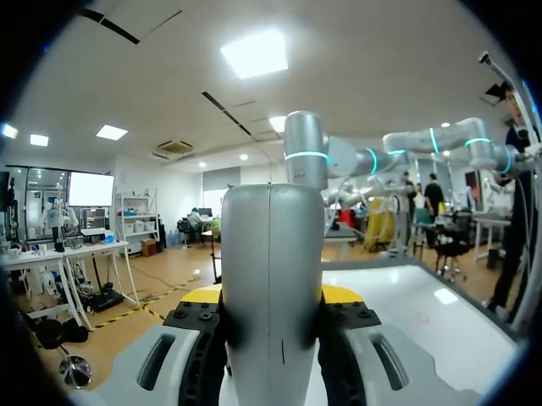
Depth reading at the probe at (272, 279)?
approximately 7 cm
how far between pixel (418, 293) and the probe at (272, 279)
approximately 53 cm
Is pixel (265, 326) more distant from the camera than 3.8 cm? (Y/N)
Y
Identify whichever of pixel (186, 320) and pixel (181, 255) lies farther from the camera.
pixel (181, 255)
